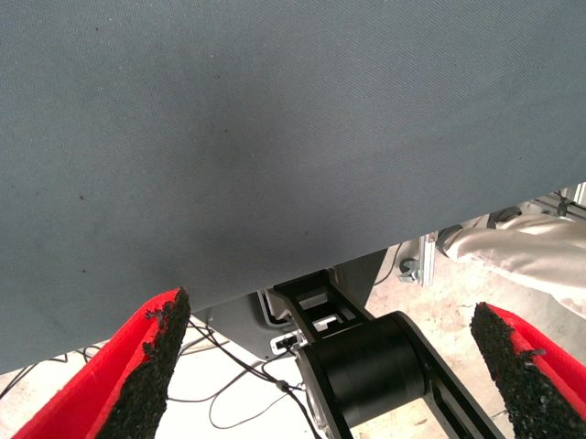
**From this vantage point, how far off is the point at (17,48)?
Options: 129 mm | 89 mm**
129 mm

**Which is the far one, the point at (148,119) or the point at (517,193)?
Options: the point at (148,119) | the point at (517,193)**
the point at (517,193)

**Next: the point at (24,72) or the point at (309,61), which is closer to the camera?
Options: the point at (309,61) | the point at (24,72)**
the point at (24,72)

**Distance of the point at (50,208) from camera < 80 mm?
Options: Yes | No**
No

